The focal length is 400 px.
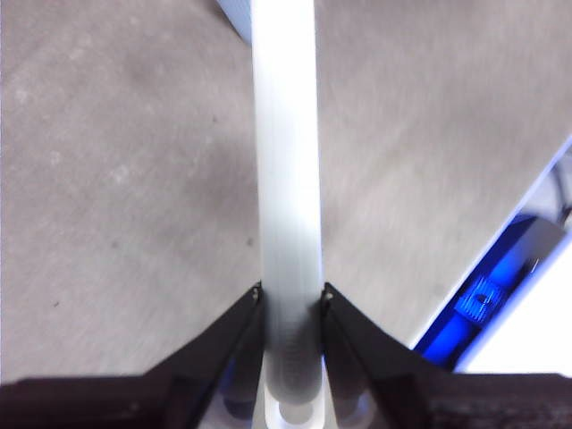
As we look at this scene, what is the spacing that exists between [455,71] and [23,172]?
16.12 inches

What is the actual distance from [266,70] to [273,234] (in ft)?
0.150

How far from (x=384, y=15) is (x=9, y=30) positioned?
391mm

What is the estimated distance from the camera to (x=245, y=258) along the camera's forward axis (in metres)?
0.345

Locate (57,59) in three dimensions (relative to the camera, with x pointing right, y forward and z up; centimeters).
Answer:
(-23.8, 41.3, 15.8)

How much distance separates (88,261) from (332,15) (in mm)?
317

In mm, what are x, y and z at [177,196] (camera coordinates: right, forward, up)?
(-104, 365, 17)

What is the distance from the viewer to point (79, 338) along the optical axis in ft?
1.155

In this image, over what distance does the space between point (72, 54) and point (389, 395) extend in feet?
1.509

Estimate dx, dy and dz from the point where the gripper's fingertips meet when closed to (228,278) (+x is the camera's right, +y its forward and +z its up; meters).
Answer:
(-0.055, 0.211, -0.027)

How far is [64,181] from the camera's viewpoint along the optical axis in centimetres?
38.3

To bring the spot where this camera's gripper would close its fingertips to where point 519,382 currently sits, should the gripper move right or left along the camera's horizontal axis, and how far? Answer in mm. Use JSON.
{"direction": "right", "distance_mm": 31}

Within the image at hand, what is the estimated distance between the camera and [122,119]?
388 mm

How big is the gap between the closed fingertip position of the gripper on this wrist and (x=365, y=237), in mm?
211

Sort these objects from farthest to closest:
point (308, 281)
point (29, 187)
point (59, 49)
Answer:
point (59, 49)
point (29, 187)
point (308, 281)

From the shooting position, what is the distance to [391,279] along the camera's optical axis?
325 millimetres

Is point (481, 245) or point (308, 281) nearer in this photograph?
point (308, 281)

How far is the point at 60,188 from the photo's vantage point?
38.3 cm

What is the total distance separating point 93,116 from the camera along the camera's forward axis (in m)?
0.393

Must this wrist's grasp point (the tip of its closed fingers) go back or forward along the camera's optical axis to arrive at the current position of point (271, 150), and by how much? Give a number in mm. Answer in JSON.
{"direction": "back", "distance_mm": 19}

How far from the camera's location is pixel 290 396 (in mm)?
117

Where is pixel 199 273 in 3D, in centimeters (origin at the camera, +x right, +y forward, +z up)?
(-8.0, 34.8, -5.0)

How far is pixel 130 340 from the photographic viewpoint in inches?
13.60

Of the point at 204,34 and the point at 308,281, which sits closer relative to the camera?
the point at 308,281

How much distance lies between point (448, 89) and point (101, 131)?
0.319 m

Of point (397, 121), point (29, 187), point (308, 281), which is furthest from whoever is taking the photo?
point (29, 187)

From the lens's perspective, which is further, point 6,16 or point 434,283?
point 6,16
